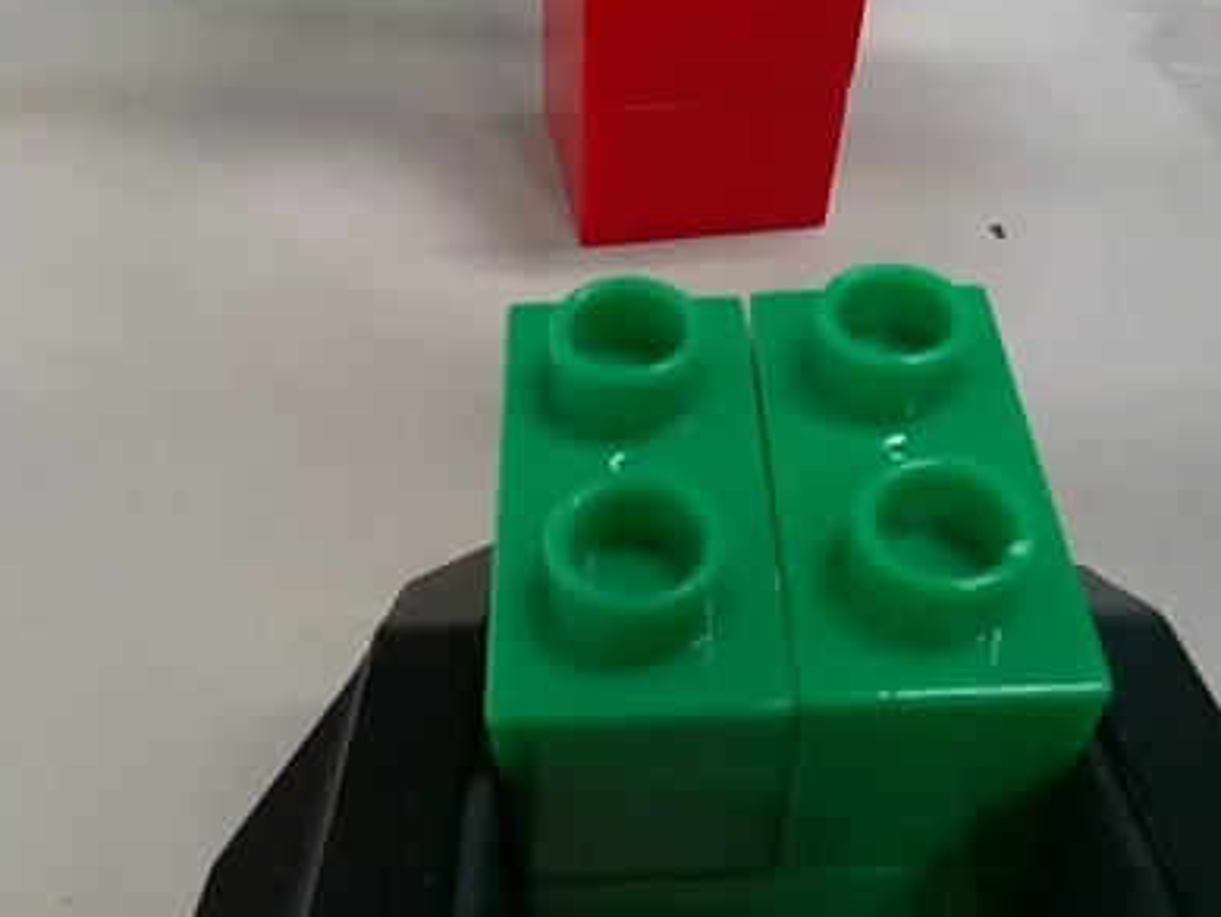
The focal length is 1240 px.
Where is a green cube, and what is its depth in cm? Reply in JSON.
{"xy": [635, 654], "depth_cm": 6.6}
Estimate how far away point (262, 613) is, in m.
0.11
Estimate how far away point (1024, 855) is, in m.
0.08
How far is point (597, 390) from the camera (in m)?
0.08
